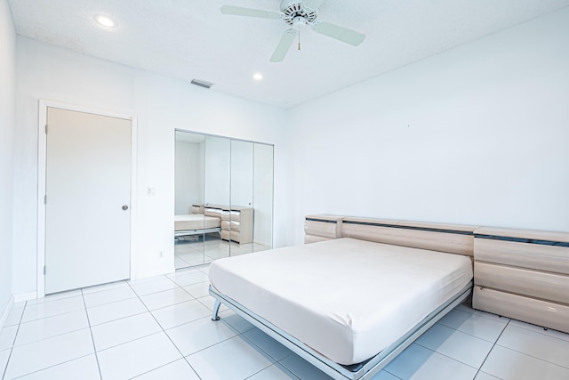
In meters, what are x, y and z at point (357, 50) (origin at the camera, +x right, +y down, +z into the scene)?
(0.91, -1.72, 3.14)

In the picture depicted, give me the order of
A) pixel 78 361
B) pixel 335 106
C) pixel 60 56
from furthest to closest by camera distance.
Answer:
1. pixel 335 106
2. pixel 60 56
3. pixel 78 361

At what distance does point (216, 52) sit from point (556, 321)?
4373 millimetres

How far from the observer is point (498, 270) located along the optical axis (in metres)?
2.45

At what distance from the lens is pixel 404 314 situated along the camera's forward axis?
1.58m

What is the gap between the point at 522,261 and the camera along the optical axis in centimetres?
232

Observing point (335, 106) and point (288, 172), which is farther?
point (288, 172)

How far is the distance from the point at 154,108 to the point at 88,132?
89 centimetres

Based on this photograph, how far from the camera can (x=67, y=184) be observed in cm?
308

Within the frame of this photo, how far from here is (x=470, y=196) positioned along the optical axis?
9.64ft

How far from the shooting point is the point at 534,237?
2.27 m

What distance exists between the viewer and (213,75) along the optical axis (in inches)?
149

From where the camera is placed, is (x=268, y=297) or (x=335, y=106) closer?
(x=268, y=297)

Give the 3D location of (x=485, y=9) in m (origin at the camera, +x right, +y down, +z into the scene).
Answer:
(1.92, -1.72, 2.43)

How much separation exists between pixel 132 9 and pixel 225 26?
2.81ft

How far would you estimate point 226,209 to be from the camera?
15.3 feet

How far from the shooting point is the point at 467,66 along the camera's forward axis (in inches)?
118

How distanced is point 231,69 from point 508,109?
3.38 metres

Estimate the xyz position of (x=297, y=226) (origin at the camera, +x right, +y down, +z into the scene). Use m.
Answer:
(0.26, 0.74, 5.16)

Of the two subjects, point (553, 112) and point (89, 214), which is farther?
point (89, 214)

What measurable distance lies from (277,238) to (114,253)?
9.35 feet

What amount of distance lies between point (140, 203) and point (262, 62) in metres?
2.58

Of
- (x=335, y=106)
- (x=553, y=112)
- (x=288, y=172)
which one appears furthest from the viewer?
(x=288, y=172)
